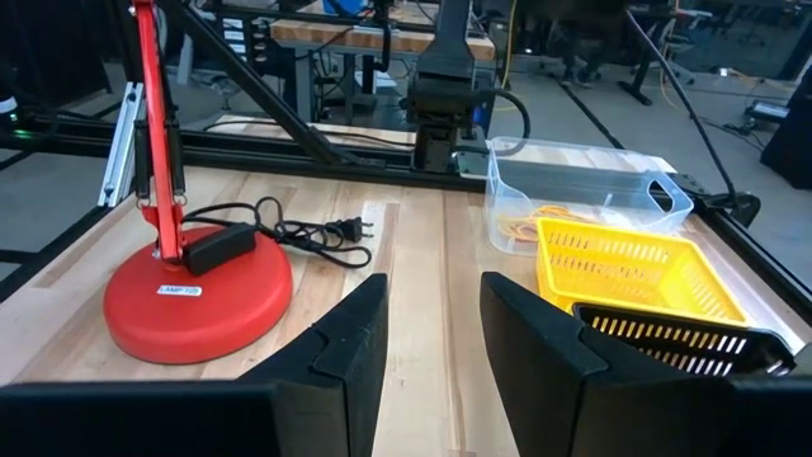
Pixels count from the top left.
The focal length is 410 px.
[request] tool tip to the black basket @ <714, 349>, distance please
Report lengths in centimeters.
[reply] 32.2 cm
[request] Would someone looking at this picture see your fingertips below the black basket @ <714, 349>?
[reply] no
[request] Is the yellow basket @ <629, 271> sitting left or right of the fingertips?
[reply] right
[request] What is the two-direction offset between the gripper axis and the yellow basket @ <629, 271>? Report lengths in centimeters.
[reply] right by 21.6 cm, down by 13.2 cm
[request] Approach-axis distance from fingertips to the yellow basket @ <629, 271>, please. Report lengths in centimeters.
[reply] 27.3 cm
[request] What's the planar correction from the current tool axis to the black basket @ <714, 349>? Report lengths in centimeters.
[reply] right by 23.2 cm, down by 14.7 cm
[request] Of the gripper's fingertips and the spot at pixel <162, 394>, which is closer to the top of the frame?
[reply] the gripper's fingertips
